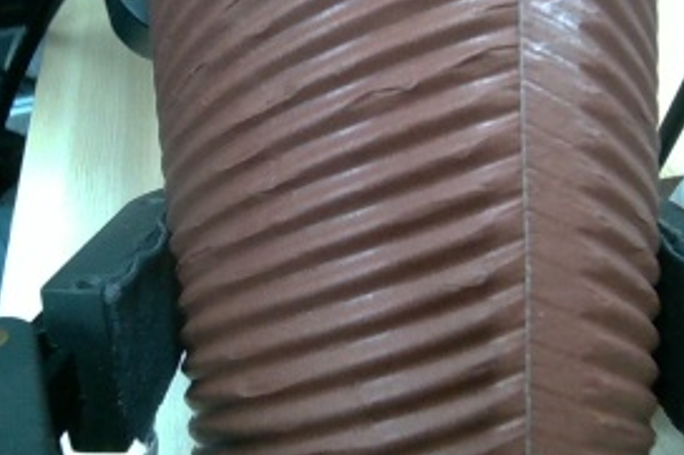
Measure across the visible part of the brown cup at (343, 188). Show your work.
Actual size ≈ 6.2 cm
Edge pixels: (169, 188), (655, 188)
Apparent size = 655 − 169 = 486 px
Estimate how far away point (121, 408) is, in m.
0.067
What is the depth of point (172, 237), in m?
0.076
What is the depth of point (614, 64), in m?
0.060
